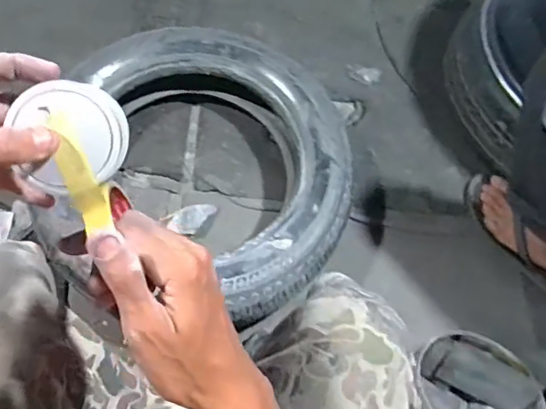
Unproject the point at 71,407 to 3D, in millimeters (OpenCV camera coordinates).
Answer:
(-191, 191, 467)

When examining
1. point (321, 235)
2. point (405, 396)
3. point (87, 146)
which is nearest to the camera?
point (87, 146)

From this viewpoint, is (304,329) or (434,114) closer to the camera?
(304,329)

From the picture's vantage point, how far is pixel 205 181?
951mm

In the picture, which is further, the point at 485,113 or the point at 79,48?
the point at 79,48

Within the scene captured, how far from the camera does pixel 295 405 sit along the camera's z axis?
43.1 cm

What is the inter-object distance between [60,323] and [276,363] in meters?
0.197

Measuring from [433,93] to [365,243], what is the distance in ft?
1.267

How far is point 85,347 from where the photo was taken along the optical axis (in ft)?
1.569

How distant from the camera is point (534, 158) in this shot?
748 mm

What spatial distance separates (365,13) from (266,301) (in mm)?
767

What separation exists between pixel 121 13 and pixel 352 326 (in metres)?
1.001

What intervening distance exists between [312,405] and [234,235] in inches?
19.59

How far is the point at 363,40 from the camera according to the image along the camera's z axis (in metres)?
1.154

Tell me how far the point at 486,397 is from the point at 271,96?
56.4 centimetres

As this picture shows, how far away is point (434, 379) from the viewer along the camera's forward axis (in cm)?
80.5

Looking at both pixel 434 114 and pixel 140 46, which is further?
pixel 434 114

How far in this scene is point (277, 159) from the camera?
100.0 cm

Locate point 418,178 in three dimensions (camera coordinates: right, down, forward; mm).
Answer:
(278, -53, 1030)

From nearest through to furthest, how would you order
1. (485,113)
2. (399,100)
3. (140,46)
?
(140,46), (485,113), (399,100)

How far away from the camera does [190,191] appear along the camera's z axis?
0.937 m

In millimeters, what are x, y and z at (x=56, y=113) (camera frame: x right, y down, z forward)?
(-124, -52, 270)

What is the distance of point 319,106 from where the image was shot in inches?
34.56
